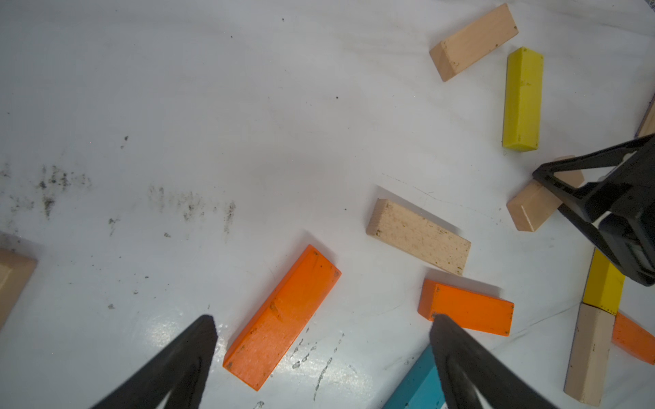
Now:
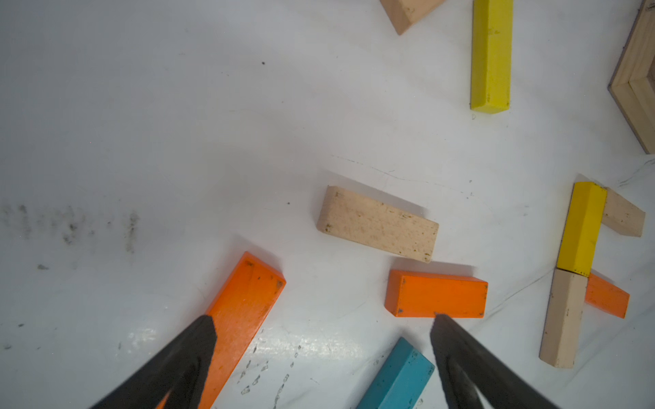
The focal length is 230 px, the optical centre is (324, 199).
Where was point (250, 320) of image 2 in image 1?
[311, 300]
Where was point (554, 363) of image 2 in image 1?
[579, 398]
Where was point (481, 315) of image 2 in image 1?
[506, 334]
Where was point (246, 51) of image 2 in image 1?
[326, 88]
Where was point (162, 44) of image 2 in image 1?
[268, 79]
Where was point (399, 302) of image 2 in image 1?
[432, 307]
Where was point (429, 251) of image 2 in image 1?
[461, 266]
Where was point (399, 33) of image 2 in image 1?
[444, 80]
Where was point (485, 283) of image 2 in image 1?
[511, 304]
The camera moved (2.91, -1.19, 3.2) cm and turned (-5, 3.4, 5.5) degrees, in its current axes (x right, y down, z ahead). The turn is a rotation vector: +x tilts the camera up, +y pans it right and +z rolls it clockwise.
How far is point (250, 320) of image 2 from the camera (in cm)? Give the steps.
In image 1: (311, 300)
Lens distortion: small, but non-square pixels can throw off triangulation
Depth by eye ≈ 13.0 cm
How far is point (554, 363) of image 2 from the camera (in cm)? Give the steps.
In image 1: (579, 398)
Lens distortion: small, but non-square pixels can throw off triangulation
Depth by eye ≈ 22.6 cm
